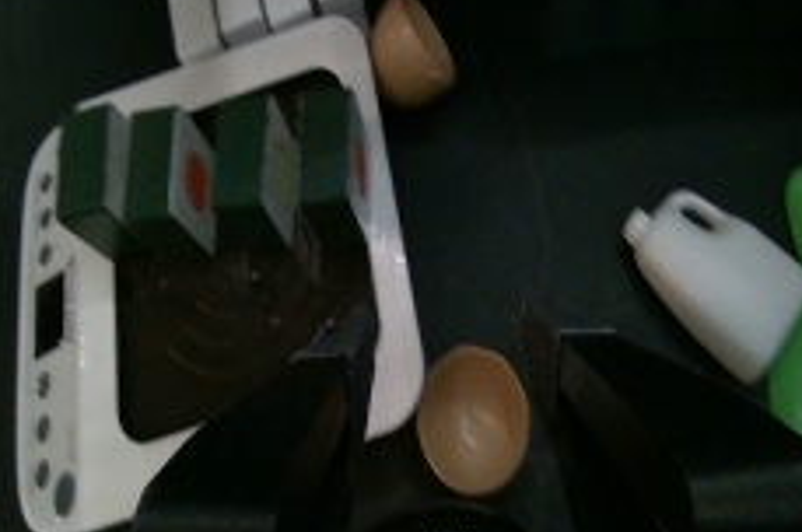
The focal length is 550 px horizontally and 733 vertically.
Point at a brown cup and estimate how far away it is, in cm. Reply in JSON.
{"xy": [471, 418], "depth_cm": 23.4}
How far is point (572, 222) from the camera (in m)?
0.26
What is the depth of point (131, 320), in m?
0.24
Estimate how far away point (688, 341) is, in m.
0.24
